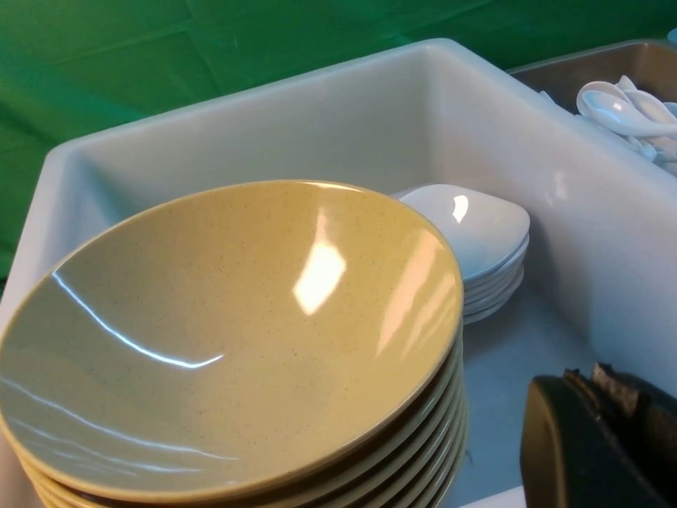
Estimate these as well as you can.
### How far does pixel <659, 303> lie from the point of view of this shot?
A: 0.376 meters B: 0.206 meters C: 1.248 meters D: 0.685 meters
A: 0.376 meters

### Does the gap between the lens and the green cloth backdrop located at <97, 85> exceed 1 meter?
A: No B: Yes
A: No

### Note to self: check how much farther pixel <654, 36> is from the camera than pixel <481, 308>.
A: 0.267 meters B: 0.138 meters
A: 0.267 meters

